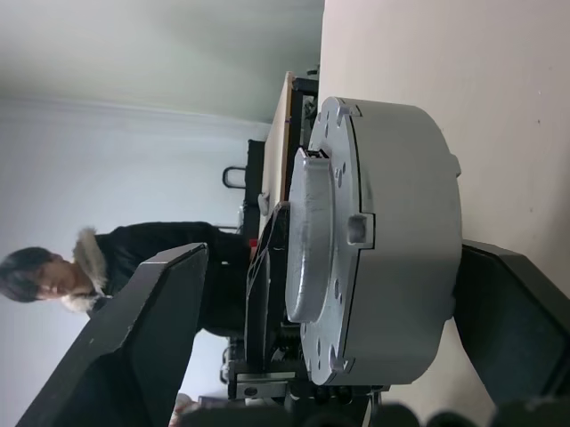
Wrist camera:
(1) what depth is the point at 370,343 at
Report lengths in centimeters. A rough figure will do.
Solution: 9 cm
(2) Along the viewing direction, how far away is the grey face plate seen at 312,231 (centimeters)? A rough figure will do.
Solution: 9 cm
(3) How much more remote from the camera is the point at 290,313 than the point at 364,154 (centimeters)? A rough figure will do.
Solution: 3 cm
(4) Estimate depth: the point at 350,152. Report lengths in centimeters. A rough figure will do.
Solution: 8 cm
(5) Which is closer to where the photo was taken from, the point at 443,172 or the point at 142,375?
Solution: the point at 142,375
